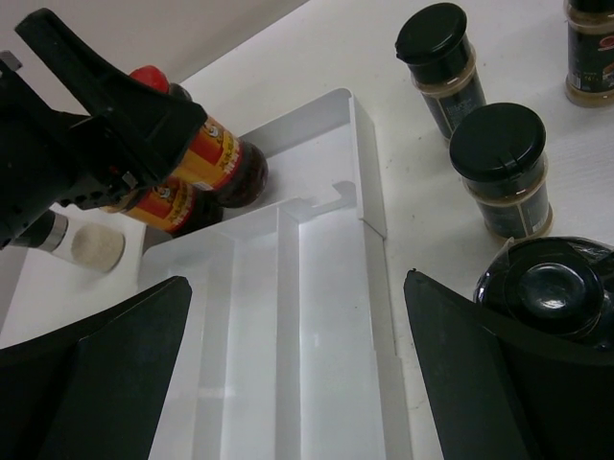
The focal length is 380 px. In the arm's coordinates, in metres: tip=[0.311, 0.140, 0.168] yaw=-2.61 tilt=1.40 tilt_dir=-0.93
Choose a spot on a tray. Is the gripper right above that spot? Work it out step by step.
Tray: at (289, 366)
Where the gripper would land: (421, 344)
Offset right in the picture: about -0.101 m
Offset up in the picture: about -0.006 m
Picture right, in the arm's axes = (cos(yaw), sin(yaw)) = (cos(-2.61), sin(-2.61)) = (-0.862, -0.507)
Picture up, in the arm's axes = (-sin(yaw), cos(yaw)) = (0.507, -0.862)
Move = offset right * picture right + offset up * picture up = -0.101 * (-0.862, -0.507) + (-0.006) * (0.507, -0.862) = (0.084, 0.056) m
Target = tip + move = (0.311, 0.140) + (0.084, 0.056) = (0.395, 0.196) m
Length of the move = sqrt(0.084^2 + 0.056^2) = 0.101 m
Lined up (within 0.02 m)? 0.101 >= 0.02, so no
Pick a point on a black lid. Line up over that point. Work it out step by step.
Black lid: at (497, 143)
Where the gripper would land: (421, 344)
Offset right in the picture: about 0.081 m
Offset up in the picture: about 0.061 m
Picture right, in the arm's axes = (cos(yaw), sin(yaw)) = (cos(-2.61), sin(-2.61)) = (-0.862, -0.507)
Picture up, in the arm's axes = (-sin(yaw), cos(yaw)) = (0.507, -0.862)
Move = offset right * picture right + offset up * picture up = 0.081 * (-0.862, -0.507) + 0.061 * (0.507, -0.862) = (-0.039, -0.094) m
Target = tip + move = (0.311, 0.140) + (-0.039, -0.094) = (0.272, 0.046) m
Length of the move = sqrt((-0.039)^2 + (-0.094)^2) = 0.102 m
Lined up to begin with (within 0.02 m)? 0.102 >= 0.02, so no
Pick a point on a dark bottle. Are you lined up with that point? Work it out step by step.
Dark bottle: at (226, 167)
Where the gripper would land: (421, 344)
Offset right in the picture: about -0.114 m
Offset up in the picture: about 0.147 m
Picture right, in the arm's axes = (cos(yaw), sin(yaw)) = (cos(-2.61), sin(-2.61)) = (-0.862, -0.507)
Picture up, in the arm's axes = (-sin(yaw), cos(yaw)) = (0.507, -0.862)
Move = offset right * picture right + offset up * picture up = -0.114 * (-0.862, -0.507) + 0.147 * (0.507, -0.862) = (0.173, -0.069) m
Target = tip + move = (0.311, 0.140) + (0.173, -0.069) = (0.484, 0.071) m
Length of the move = sqrt(0.173^2 + (-0.069)^2) = 0.186 m
Lined up (within 0.02 m)? 0.186 >= 0.02, so no
